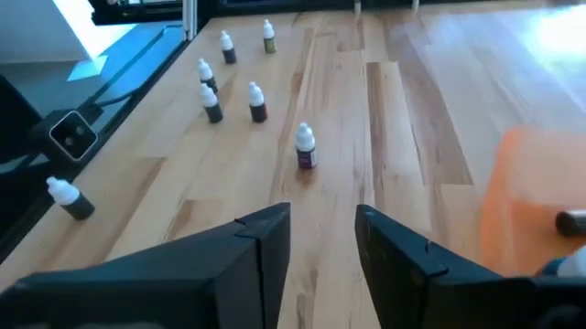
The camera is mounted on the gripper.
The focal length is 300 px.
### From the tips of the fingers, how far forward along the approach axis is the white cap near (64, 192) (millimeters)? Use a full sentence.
Ignoring sideways offset, the white cap near (64, 192) is ahead of the fingertips along the gripper's pointing direction by 136 millimeters.

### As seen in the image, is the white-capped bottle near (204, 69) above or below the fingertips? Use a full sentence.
The white-capped bottle near (204, 69) appears above the fingertips in the image.

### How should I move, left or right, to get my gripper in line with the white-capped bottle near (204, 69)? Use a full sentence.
To center on the white-capped bottle near (204, 69), the arm must translate left.

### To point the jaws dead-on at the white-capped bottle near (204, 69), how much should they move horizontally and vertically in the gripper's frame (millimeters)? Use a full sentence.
It's 135 millimeters left and 37 millimeters up in the gripper's frame.

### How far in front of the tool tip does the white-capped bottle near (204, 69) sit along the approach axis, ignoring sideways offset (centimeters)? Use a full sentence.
Measured along the approach axis, the fingertips are short of the white-capped bottle near (204, 69) by 31.3 centimeters.

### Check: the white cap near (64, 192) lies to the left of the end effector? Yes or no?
yes

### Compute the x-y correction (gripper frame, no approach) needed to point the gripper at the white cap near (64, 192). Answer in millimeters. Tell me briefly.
It's 215 millimeters left and 56 millimeters down.

